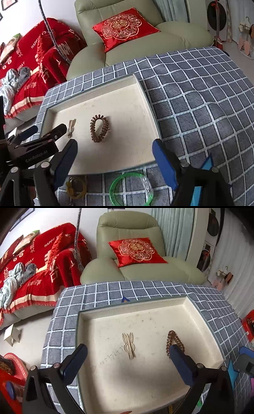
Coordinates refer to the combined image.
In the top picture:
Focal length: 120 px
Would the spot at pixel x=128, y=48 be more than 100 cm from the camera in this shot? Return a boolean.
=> False
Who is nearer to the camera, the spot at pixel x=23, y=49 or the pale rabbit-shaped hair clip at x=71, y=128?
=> pale rabbit-shaped hair clip at x=71, y=128
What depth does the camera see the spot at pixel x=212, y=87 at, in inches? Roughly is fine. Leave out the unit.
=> 9
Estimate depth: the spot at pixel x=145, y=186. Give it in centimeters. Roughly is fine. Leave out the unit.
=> 16
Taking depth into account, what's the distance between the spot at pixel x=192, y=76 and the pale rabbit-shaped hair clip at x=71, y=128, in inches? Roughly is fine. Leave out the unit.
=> 14
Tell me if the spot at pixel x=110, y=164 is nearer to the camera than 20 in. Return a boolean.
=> True
